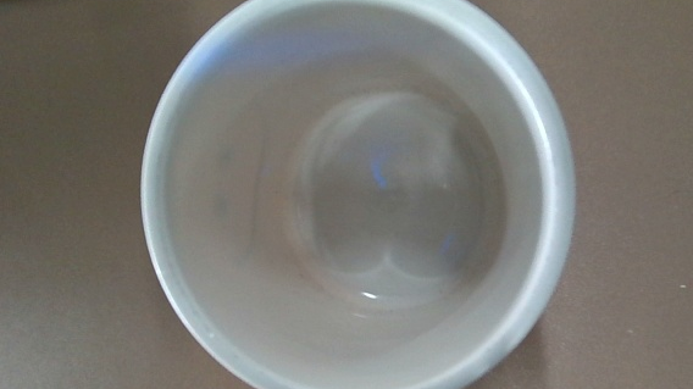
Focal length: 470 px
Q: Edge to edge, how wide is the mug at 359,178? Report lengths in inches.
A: Approx. 3.7 in
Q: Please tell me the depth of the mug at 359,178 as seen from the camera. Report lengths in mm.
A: Approx. 186 mm
